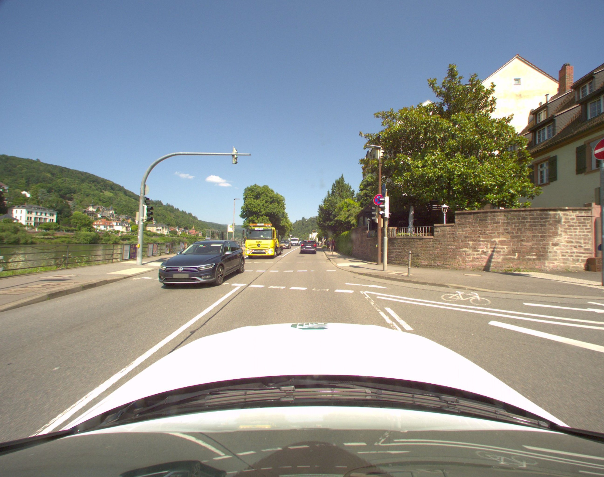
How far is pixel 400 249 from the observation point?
1154cm

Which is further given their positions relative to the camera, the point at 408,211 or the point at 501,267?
the point at 408,211

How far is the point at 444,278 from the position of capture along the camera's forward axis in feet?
24.9

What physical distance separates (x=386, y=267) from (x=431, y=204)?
835cm

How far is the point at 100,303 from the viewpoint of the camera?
17.9 feet

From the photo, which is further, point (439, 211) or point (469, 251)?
point (439, 211)

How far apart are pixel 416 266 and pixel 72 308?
472 inches

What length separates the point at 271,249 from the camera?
1815cm

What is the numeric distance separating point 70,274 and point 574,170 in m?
24.2

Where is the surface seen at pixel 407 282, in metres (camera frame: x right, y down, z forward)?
(3.33, 1.48, 7.46)

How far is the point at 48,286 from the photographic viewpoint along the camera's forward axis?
6.73 m

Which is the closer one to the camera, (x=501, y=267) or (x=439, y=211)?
(x=501, y=267)

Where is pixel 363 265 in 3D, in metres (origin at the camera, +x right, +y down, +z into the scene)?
(3.06, 1.50, 12.06)

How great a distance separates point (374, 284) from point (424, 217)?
47.9 feet

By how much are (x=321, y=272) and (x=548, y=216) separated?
8.95 metres

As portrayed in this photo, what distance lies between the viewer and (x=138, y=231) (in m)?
12.3

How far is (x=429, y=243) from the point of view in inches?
410

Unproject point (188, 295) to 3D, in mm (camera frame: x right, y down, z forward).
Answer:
(-3425, 1672, 6576)

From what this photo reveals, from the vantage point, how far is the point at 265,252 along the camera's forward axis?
1804cm

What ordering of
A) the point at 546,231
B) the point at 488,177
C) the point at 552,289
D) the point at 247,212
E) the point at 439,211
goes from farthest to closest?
1. the point at 247,212
2. the point at 439,211
3. the point at 488,177
4. the point at 546,231
5. the point at 552,289

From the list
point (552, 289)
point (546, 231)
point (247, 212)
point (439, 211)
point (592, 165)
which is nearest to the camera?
point (552, 289)

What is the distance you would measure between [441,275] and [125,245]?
1649cm

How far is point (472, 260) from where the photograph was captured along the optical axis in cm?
942
